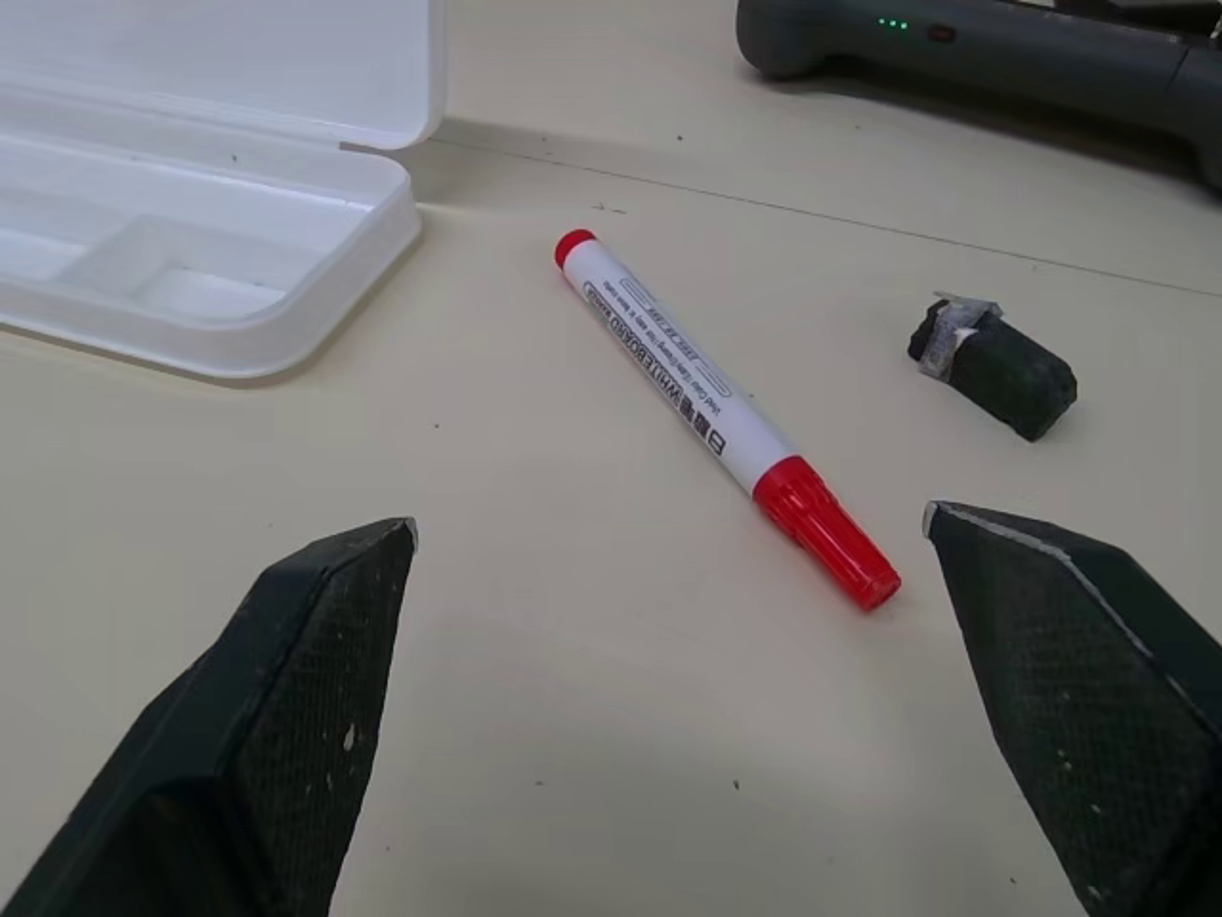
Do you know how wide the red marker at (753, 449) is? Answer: 0.5 inches
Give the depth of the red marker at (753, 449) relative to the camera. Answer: 6.5 inches
